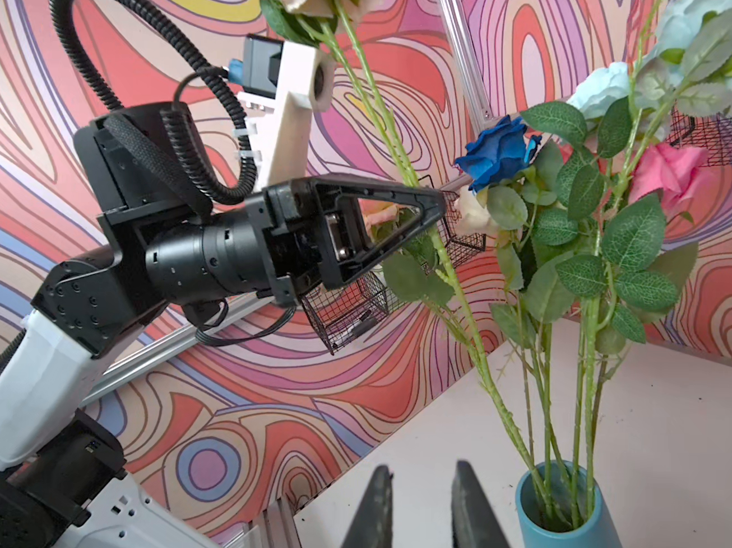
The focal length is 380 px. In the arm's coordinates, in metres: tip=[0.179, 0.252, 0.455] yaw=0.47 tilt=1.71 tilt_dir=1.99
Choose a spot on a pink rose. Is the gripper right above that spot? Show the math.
Pink rose: pixel (669, 171)
Spot straight below the gripper: below the picture
Error right in the picture ≈ 0.177 m
Error up in the picture ≈ 0.188 m
Picture right, in the arm's axes = (cos(yaw), sin(yaw)) = (cos(0.47), sin(0.47)) = (0.892, 0.453)
Picture up, in the arm's axes = (-sin(yaw), cos(yaw)) = (-0.453, 0.892)
Move = error right × picture right + error up × picture up = 0.177 × (0.892, 0.453) + 0.188 × (-0.453, 0.892) = (0.073, 0.248) m
New position = tip + move = (0.179, 0.252) + (0.073, 0.248) = (0.252, 0.500) m
Length of the move = √(0.073² + 0.248²) = 0.259 m
Lined up (within 0.02 m)? 0.259 ≥ 0.02, so no
